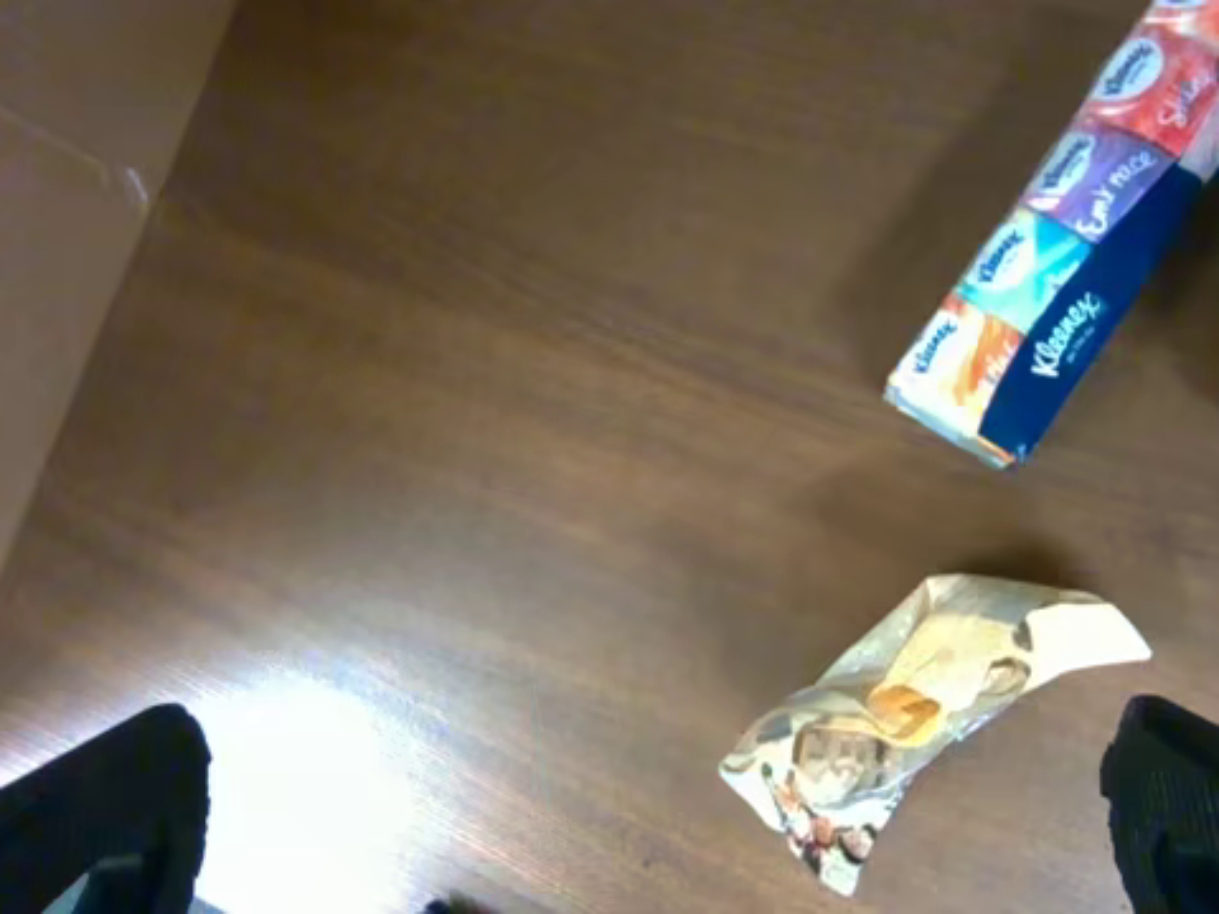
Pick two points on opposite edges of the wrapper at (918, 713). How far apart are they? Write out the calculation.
Physical size ≈ 17.0 cm
Opposite edges: (776, 826), (1072, 591)
Apparent size = √((1072 - 776)² + (826 - 591)²) = 378 px
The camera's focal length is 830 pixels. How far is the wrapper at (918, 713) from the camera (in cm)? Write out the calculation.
Depth = focal length × physical size / apparent size = 830 × 17.0 / 378 = 37.3 cm
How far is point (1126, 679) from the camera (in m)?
0.411
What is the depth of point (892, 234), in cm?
46.0
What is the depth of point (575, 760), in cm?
45.2
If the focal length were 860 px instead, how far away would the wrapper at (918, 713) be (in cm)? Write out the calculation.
Depth = focal length × physical size / apparent size = 860 × 17.0 / 378 = 38.7 cm
